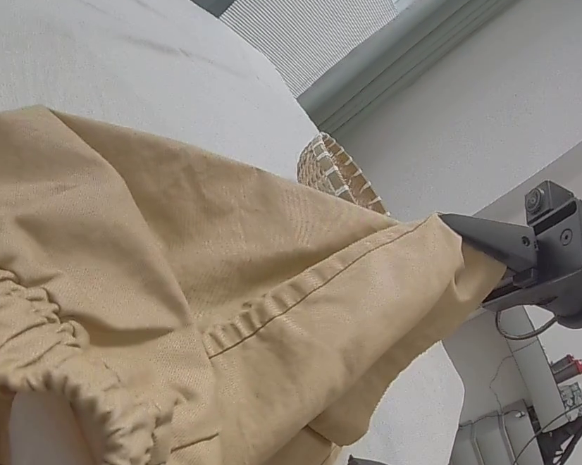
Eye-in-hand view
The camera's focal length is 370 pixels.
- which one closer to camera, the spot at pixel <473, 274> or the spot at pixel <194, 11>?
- the spot at pixel <473, 274>
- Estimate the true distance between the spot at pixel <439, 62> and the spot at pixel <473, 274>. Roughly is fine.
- 2.0 meters
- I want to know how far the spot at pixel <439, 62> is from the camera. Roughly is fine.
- 1.9 meters
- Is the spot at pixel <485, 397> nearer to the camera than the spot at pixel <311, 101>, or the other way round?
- the spot at pixel <311, 101>
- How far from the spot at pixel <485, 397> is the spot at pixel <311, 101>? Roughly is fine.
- 2.2 meters
